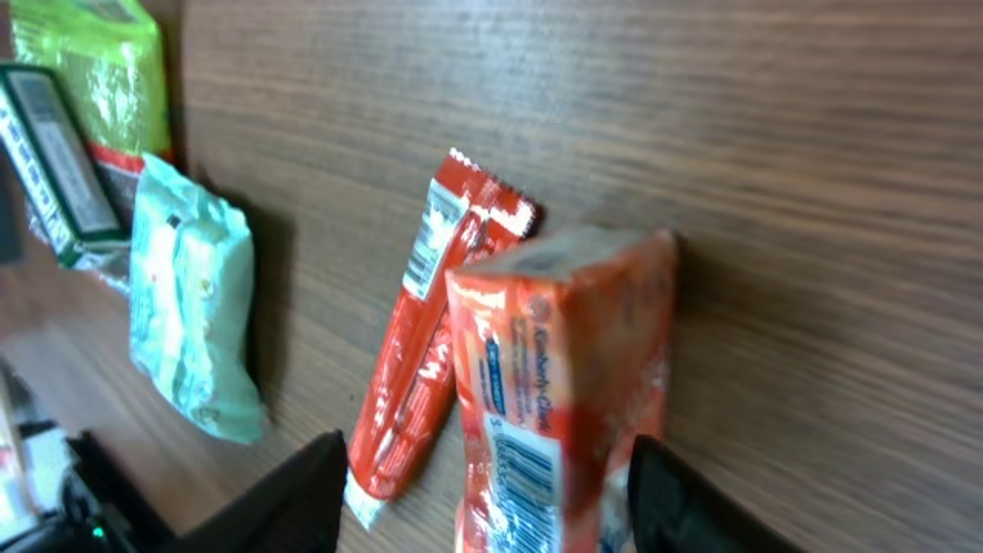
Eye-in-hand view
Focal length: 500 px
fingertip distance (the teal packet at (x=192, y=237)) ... 164 millimetres
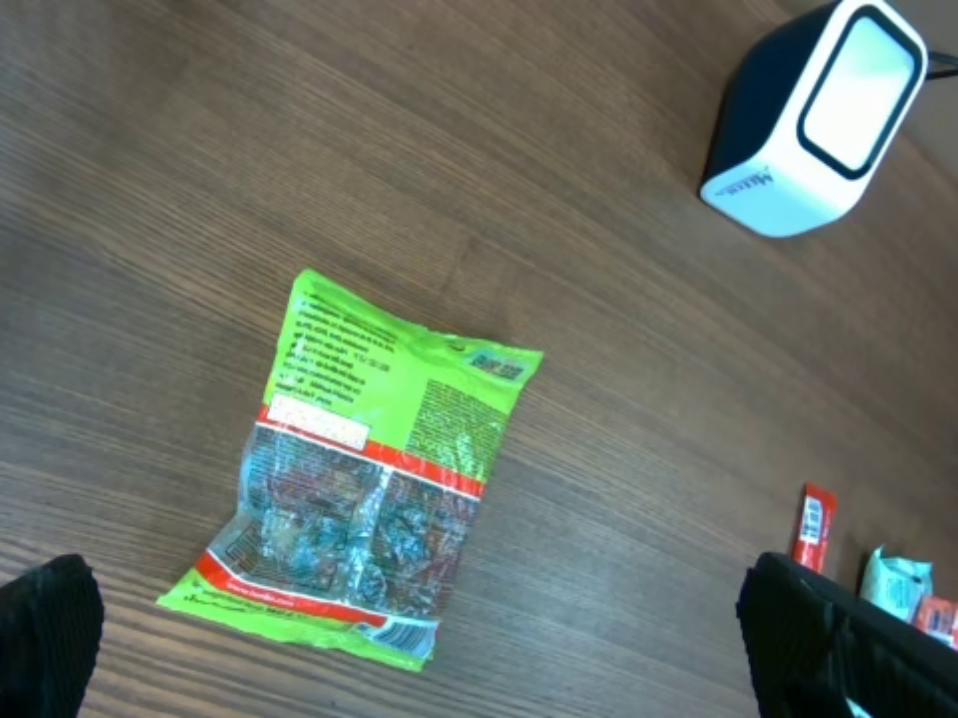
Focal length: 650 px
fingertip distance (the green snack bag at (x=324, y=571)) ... 209 millimetres
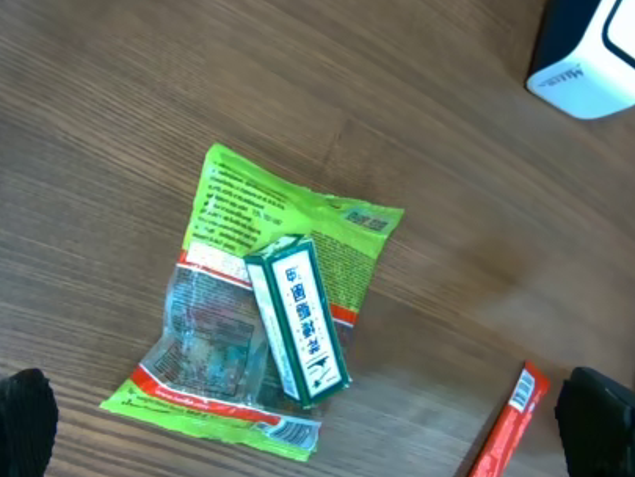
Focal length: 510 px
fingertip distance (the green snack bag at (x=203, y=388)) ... 204 millimetres
